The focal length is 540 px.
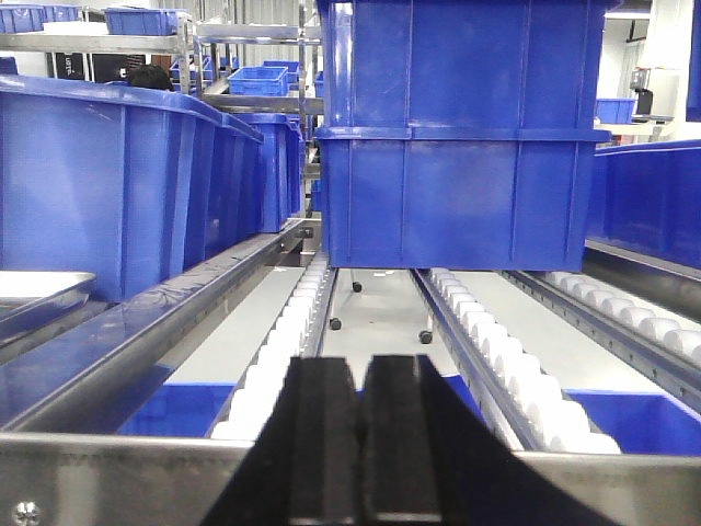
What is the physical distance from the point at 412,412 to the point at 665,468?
5.59 inches

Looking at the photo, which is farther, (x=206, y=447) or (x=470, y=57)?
(x=470, y=57)

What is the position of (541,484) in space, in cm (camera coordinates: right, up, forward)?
(2.5, -3.1, 7.2)

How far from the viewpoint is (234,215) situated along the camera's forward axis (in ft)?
2.491

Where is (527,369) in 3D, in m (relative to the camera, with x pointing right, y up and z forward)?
(0.114, -0.080, 0.348)

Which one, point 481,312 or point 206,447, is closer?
point 206,447

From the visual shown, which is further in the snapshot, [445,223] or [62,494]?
[445,223]

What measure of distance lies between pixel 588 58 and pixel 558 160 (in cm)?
12.2

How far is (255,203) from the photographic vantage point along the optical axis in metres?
0.893

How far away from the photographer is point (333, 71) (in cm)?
63.6

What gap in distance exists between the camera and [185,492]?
0.186 m

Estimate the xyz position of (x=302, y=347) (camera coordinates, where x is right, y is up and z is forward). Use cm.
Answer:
(-3.3, -7.4, 39.0)

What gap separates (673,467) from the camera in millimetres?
185

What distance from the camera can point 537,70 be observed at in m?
0.615

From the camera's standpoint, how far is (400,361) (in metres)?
0.110

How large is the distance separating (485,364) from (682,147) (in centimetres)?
46.5

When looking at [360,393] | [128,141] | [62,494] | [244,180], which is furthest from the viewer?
[244,180]

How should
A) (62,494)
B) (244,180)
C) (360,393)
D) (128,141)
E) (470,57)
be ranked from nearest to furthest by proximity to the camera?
(360,393), (62,494), (128,141), (470,57), (244,180)

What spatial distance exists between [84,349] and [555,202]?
529 mm

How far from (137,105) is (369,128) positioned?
289 mm

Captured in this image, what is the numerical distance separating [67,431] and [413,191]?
1.552 feet

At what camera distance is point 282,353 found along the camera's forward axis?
14.19 inches

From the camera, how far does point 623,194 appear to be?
0.847 m
